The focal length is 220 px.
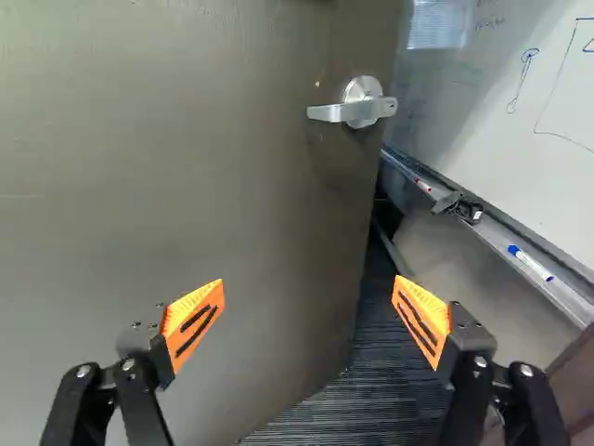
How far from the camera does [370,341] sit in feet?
3.50

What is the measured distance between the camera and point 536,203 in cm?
51.9

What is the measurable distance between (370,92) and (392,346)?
1072mm

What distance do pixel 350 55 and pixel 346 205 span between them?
0.28 m

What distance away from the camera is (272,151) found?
1.200ft

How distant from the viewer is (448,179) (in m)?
0.84

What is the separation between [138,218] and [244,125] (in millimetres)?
203

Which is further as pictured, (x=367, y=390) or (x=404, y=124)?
(x=404, y=124)

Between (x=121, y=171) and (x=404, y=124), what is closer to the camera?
(x=121, y=171)

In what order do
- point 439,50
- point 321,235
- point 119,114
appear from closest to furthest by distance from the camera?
point 119,114
point 321,235
point 439,50

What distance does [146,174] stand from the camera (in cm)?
29.3

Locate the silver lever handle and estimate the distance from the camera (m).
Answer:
[357,107], 0.330 m

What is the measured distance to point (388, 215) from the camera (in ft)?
6.03

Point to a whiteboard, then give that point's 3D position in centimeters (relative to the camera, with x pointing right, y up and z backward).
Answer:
[500, 103], at (55.0, 36.1, -60.4)

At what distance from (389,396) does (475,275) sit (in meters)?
0.59

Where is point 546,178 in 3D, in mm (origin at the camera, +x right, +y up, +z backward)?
(559, 123, -494)

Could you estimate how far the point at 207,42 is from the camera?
0.26 m

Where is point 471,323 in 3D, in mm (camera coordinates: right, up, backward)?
(90, -50, -118)

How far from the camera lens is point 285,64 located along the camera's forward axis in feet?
1.03
